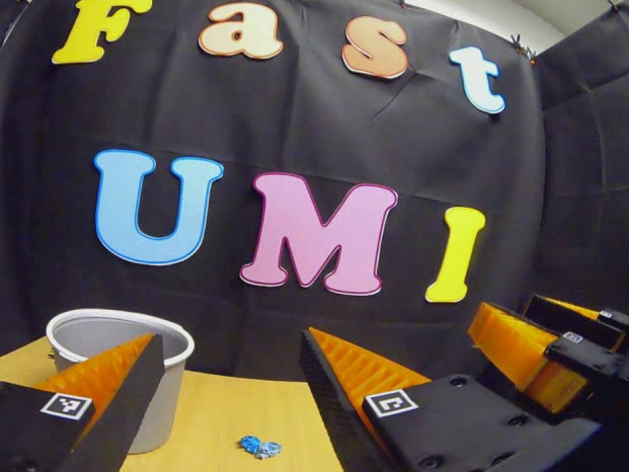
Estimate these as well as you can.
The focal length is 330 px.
Q: need distance the point at <443, 225> to the wooden desktop at <213, 424>
A: ~781 mm
Q: Compute the norm of the vector from the grey garbage bin at <77, 337> to the point at <466, 49>.
A: ~1346 mm
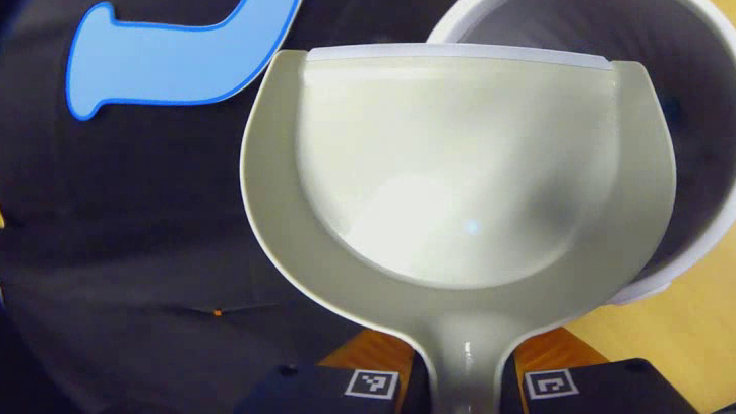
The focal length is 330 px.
Q: need distance the point at <548, 352> to the dustpan at <461, 169>
A: ~104 mm
Q: Compute the norm of the vector from the point at <483, 395> to the point at <430, 386>.
A: ~20 mm
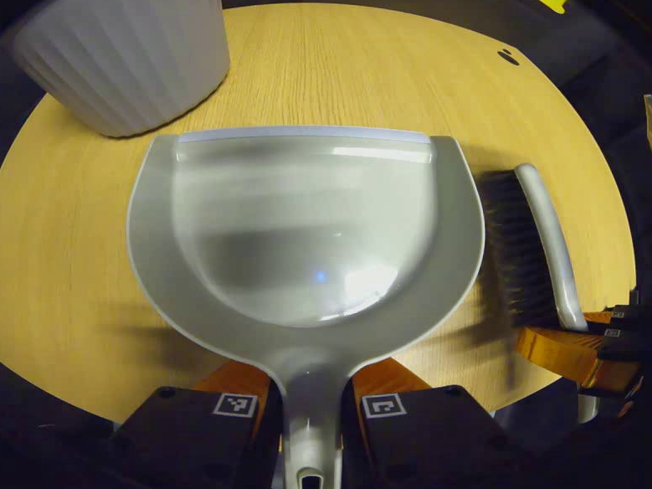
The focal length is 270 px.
Q: need distance the dustpan at <310, 220> to the point at <281, 311>
A: ~65 mm
Q: Compute the norm of the vector from the point at <172, 150> to the point at <316, 150>.
A: ~100 mm
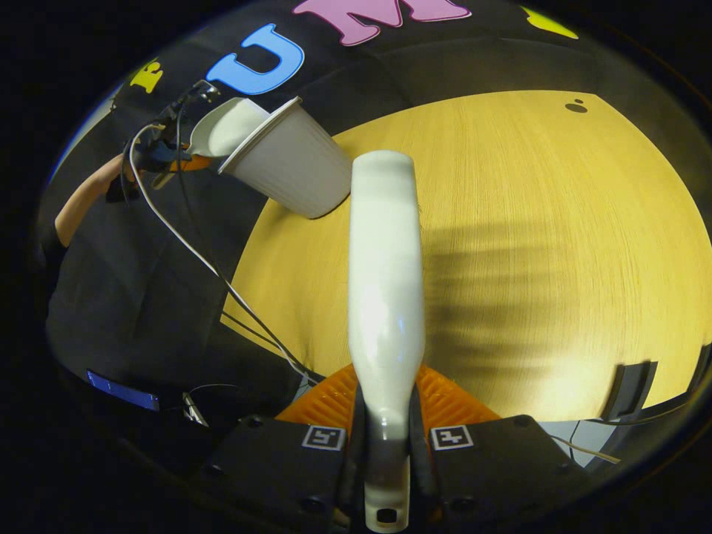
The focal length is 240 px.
Q: need distance the desktop at <556, 245> to the broom at <384, 282>
A: ~245 mm
Q: Compute the norm of the vector from the point at <251, 418> to the point at <380, 311>.
A: ~78 mm
